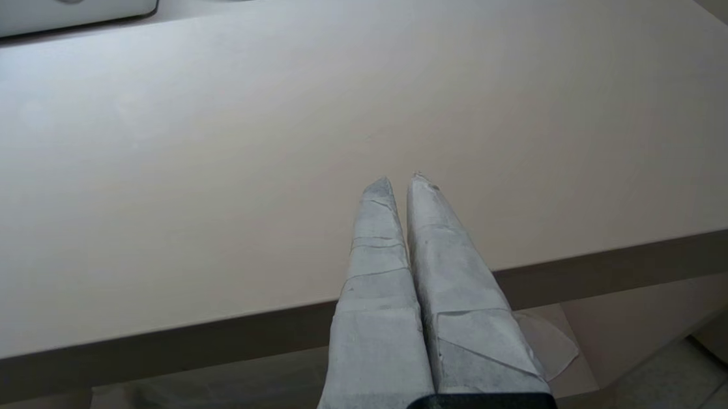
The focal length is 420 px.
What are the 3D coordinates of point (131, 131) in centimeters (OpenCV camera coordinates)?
(-16.1, -5.1, 29.3)

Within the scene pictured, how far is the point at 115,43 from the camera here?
369 millimetres

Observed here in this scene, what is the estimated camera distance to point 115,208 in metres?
0.249

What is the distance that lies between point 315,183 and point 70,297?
13.9 centimetres

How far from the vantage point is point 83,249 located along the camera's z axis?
23.1 cm

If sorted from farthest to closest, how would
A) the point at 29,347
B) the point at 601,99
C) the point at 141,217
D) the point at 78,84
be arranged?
the point at 78,84
the point at 601,99
the point at 141,217
the point at 29,347

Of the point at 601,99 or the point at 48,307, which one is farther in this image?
the point at 601,99

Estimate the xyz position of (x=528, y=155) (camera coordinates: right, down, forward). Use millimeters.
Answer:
(101, -30, 257)

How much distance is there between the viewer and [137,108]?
309mm

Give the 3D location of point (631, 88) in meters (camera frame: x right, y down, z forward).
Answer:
(0.191, -0.083, 0.294)

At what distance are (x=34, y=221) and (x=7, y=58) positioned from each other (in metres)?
0.212

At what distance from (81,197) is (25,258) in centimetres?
4.5

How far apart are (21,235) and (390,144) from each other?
0.221m

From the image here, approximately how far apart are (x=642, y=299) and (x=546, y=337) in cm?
18.7

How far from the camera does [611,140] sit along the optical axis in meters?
0.261

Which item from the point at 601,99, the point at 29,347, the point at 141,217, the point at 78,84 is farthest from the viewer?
the point at 78,84

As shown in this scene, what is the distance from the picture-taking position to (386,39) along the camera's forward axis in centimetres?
35.2

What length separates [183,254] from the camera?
224 mm

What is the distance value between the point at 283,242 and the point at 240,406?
1.537 feet

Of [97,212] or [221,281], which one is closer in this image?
[221,281]

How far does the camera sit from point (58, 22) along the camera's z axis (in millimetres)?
379

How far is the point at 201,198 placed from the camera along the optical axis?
0.818 feet

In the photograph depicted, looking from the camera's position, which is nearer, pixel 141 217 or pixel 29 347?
pixel 29 347
